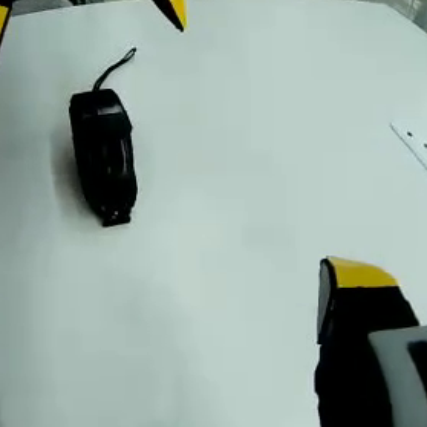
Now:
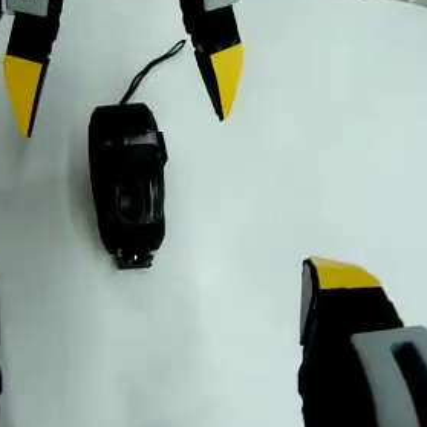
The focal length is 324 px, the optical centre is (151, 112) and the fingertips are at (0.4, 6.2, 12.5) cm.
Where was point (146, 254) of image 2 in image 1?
[125, 210]
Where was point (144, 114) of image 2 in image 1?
[112, 95]
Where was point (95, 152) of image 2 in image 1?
[76, 124]
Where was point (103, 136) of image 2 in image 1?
[81, 112]
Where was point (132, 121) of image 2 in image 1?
[103, 99]
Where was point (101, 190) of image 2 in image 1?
[85, 154]
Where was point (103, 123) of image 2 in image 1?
[80, 103]
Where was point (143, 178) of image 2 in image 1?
[115, 138]
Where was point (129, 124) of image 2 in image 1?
[101, 101]
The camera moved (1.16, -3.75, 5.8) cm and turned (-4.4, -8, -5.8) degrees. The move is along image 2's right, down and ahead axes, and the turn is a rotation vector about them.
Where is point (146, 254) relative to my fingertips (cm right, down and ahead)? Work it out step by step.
Match in image 1: (125, 210)
Lens distortion: too large to triangulate
Estimated depth ≈ 20.9 cm
Right of the camera ≈ -0.4 cm
Down from the camera ≈ 9.8 cm
Offset = (right, down, depth) - fingertips = (-0.4, 9.8, 20.9) - (0.4, 6.2, 12.5) = (-0.8, 3.6, 8.4) cm
Would the fingertips close on that exact spot? no
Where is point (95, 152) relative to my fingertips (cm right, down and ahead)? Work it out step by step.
Match in image 1: (76, 124)
Lens distortion: small
Corrected for the turn = (76, 124) rotated by (4.4, 8, 5.8) degrees = (123, 94)
Disparity in y = 94 - 152 = -58 px
Pixels from centre = 94 - 112 = -18 px
Depth = (focal length * move down - pixels from centre * move ahead) / disparity = (324 * (-3.75) - (-18) * 5.8) / (-58) = (-1215 - (-104.4)) / (-58) = -1110.6 / (-58) = 19.1 cm
Right of the camera = (x - centre x) * depth / focal length = (95 - 151) * 19.1 / 324 = -3.3 cm
Down from the camera = (y - centre y) * depth / focal length = (152 - 112) * 19.1 / 324 = 2.4 cm
Offset = (right, down, depth) - fingertips = (-3.3, 2.4, 19.1) - (0.4, 6.2, 12.5) = (-3.7, -3.8, 6.6) cm
Would the fingertips close on that exact spot? no
